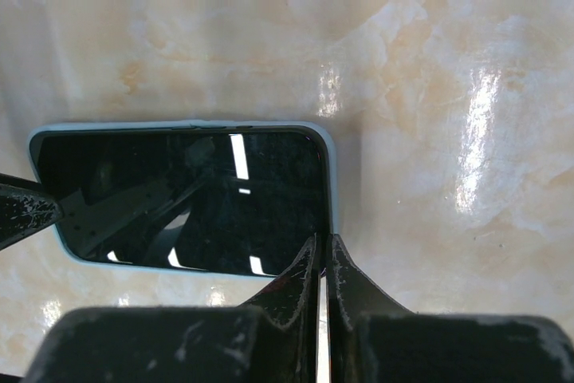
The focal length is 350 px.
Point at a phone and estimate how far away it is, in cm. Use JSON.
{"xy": [190, 195], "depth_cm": 16.3}
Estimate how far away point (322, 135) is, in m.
0.150
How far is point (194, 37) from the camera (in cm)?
14.8
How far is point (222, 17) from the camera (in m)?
0.143
